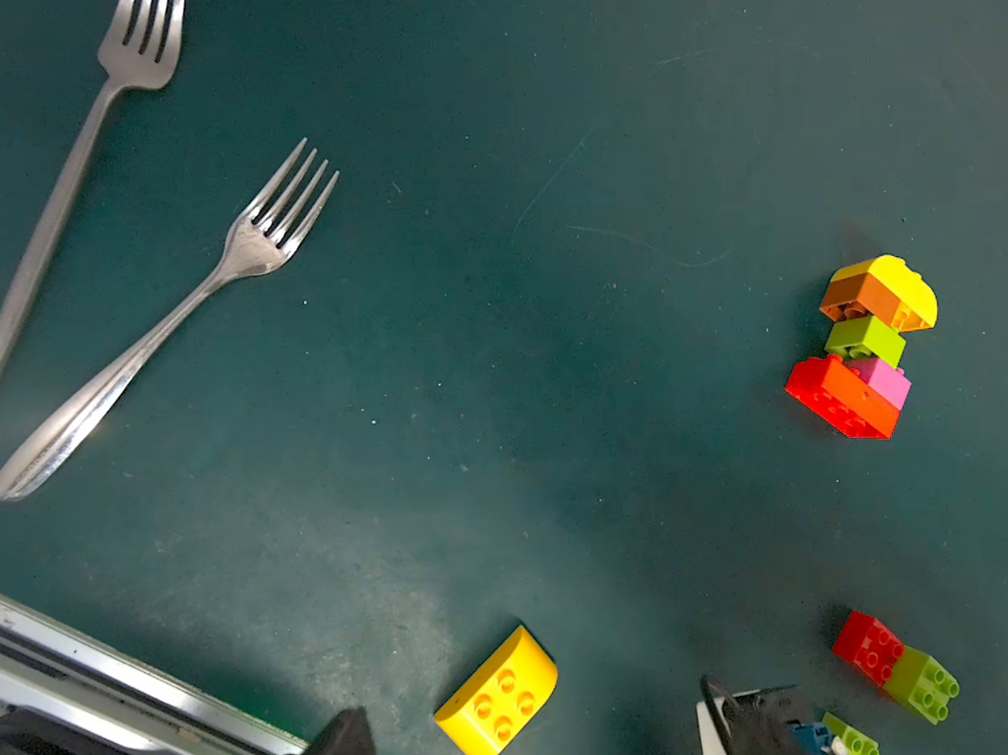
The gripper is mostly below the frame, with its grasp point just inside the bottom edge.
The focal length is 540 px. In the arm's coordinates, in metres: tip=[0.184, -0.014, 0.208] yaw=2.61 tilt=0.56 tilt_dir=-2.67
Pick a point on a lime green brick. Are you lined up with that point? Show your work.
Lime green brick: at (923, 686)
Going straight down, the gripper lands at: (438, 543)
Error right in the image ≈ 0.293 m
Error up in the image ≈ -0.096 m
Image right, in the arm's axes = (cos(yaw), sin(yaw)) = (cos(2.61), sin(2.61)) = (-0.862, 0.507)
Image up, in the arm's axes = (-sin(yaw), cos(yaw)) = (-0.507, -0.862)
Move = error right × image right + error up × image up = 0.293 × (-0.862, 0.507) + (-0.096) × (-0.507, -0.862) = (-0.204, 0.231) m
New position = tip + move = (0.184, -0.014) + (-0.204, 0.231) = (-0.020, 0.217) m
Distance to move = √((-0.204)² + 0.231²) = 0.308 m
Lined up (within 0.02 m)? 0.308 ≥ 0.02, so no
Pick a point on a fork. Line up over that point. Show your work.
Fork: at (268, 232)
Going straight down, the gripper lands at: (438, 543)
Error right in the image ≈ -0.077 m
Error up in the image ≈ 0.144 m
Image right, in the arm's axes = (cos(yaw), sin(yaw)) = (cos(2.61), sin(2.61)) = (-0.862, 0.507)
Image up, in the arm's axes = (-sin(yaw), cos(yaw)) = (-0.507, -0.862)
Move = error right × image right + error up × image up = -0.077 × (-0.862, 0.507) + 0.144 × (-0.507, -0.862) = (-0.007, -0.163) m
New position = tip + move = (0.184, -0.014) + (-0.007, -0.163) = (0.177, -0.177) m
Distance to move = √((-0.007)² + (-0.163)²) = 0.163 m
Already lined up (within 0.02 m)? 0.163 ≥ 0.02, so no
